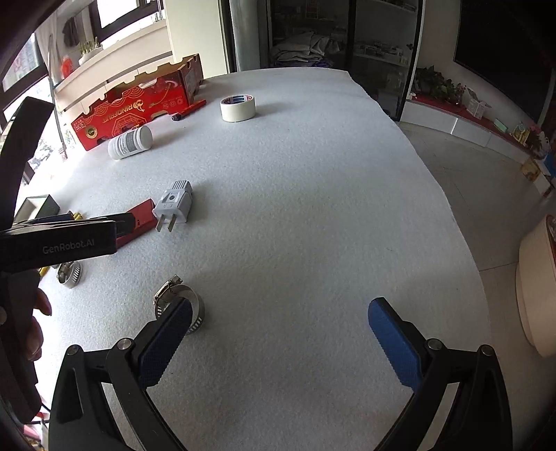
* **farther item, point (x=365, y=84) vs point (x=172, y=285):** point (x=365, y=84)
* **point (x=215, y=139) depth (meters):** 0.256
* **camera distance point (x=284, y=114) minus the plug seen at (x=174, y=204) (meters):** 0.118
* **depth to point (x=125, y=201) (meters):** 0.205
* **point (x=173, y=301) observed depth (meters):** 0.098
